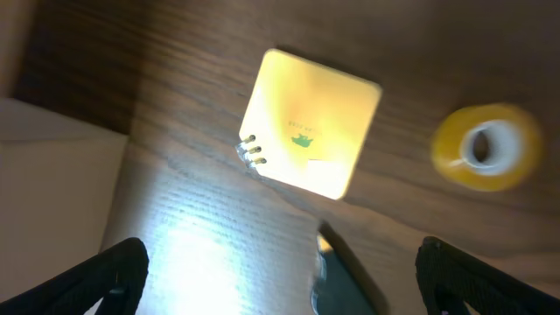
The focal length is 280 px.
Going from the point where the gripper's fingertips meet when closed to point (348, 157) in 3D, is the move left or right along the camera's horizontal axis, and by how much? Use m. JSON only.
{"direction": "right", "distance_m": 0.048}

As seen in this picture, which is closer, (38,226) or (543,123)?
(38,226)

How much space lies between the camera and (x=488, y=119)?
175 mm

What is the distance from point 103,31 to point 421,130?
234 millimetres

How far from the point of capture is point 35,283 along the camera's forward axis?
0.517 ft

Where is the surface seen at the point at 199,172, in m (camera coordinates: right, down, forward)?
(-0.057, 0.012, 0.207)

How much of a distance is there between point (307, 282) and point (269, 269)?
3.0 cm

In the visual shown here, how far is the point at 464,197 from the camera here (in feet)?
0.660

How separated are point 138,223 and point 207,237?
53 mm

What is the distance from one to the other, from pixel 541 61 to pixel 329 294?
21.4 cm

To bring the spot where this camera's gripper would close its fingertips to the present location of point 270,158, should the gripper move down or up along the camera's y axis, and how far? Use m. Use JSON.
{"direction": "up", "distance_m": 0.033}

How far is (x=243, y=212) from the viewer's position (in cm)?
20.9

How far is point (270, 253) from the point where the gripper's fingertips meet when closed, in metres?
0.123

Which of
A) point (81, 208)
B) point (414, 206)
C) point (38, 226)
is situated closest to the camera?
point (38, 226)

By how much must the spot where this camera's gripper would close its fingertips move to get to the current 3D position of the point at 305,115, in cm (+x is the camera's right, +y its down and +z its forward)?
(1.9, -6.1, 9.3)

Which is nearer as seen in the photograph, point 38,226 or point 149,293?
point 38,226

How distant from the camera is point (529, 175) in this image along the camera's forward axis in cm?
19.7

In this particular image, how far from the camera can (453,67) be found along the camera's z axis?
192 millimetres

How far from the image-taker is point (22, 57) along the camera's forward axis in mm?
202

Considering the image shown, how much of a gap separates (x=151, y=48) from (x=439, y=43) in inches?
7.80

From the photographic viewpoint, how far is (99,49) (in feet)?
0.655

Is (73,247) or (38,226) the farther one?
(73,247)

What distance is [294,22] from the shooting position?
0.632ft

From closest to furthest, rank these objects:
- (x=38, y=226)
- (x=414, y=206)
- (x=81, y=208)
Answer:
(x=38, y=226), (x=81, y=208), (x=414, y=206)

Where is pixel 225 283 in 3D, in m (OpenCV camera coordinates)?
(-0.040, 0.098, 0.216)

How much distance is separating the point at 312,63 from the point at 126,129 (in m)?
0.140

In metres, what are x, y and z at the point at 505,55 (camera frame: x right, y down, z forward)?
(0.154, -0.068, 0.189)
